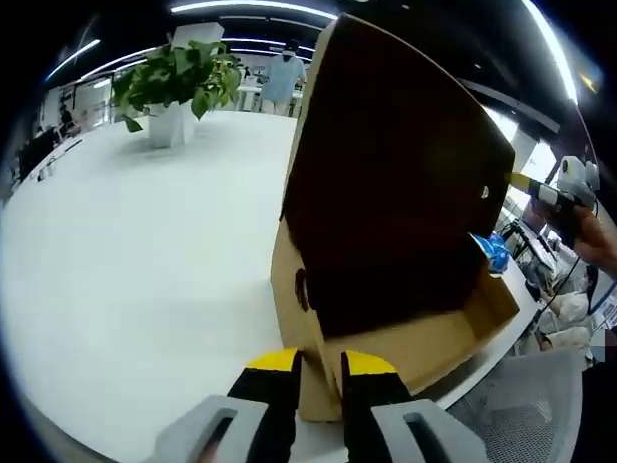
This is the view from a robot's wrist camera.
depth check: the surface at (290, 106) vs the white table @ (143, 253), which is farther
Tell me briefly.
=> The surface at (290, 106), by depth.
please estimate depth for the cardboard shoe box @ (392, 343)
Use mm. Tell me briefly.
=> It's about 179 mm away.
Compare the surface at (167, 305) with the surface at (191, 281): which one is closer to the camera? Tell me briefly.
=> The surface at (167, 305) sits closer.
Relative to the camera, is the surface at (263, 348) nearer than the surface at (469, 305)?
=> Yes
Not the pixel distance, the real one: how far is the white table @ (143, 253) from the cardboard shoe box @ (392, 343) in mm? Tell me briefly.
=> My estimate is 303 mm.
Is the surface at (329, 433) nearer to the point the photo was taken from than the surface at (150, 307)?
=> Yes
